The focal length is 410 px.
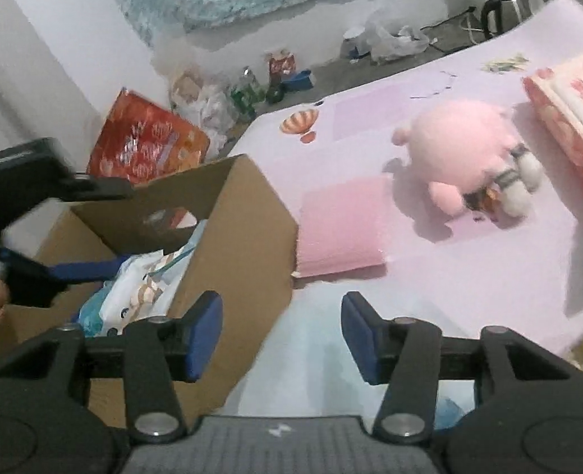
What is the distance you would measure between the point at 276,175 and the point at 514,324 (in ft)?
1.16

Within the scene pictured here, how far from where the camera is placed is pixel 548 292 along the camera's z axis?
0.887ft

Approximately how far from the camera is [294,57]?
5.845 feet

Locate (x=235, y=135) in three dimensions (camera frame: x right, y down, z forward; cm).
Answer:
(-23.1, -41.9, 169.1)

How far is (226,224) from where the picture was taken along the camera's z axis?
311 millimetres

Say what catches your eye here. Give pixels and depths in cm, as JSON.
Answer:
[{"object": "pink plush toy", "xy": [459, 153], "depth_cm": 32.2}, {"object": "pink mat", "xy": [471, 310], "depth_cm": 29.7}, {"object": "orange bag", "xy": [145, 141], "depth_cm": 149.4}, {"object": "red-and-white pack", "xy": [577, 113], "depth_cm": 29.0}, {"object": "box", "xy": [246, 220], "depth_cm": 33.1}, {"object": "folded pink cloth", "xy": [342, 226], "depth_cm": 38.6}]

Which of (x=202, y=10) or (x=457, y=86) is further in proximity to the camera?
(x=202, y=10)

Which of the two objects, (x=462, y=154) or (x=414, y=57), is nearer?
(x=462, y=154)

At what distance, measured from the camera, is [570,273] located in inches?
10.54

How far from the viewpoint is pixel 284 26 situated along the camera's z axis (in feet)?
5.50

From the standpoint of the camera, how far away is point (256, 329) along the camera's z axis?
0.32 meters

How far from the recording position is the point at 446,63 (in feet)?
1.73

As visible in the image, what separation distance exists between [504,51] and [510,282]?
1.167 feet

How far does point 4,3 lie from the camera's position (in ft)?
3.43

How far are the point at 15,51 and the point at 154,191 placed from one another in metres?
1.31

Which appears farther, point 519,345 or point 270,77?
point 270,77

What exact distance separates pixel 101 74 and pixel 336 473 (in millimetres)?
1728

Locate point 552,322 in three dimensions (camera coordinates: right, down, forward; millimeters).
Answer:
(186, 65, 255)
